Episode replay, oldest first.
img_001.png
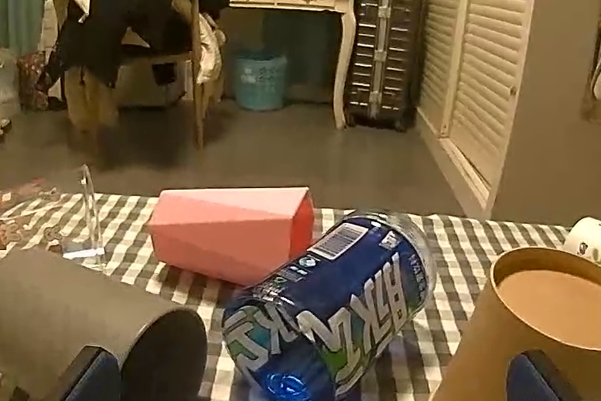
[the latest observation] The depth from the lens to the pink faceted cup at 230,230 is 11.2 inches.
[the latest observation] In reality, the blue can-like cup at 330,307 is 2.4 inches wide.
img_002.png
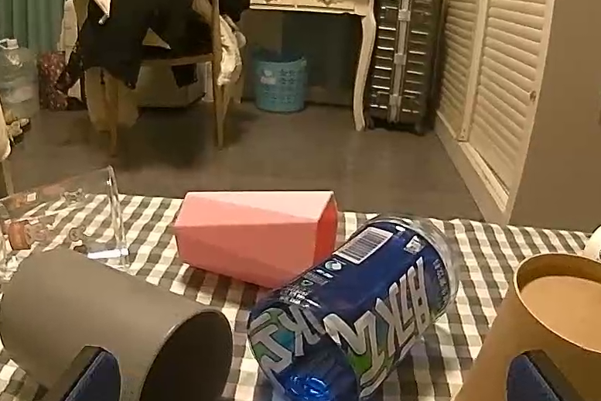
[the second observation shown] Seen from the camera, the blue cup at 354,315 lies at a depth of 7.8 inches.
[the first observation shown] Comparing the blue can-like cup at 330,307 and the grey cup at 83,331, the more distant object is the blue can-like cup.
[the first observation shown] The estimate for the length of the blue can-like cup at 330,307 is 4.6 inches.
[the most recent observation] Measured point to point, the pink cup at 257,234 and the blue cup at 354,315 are 4.2 inches apart.
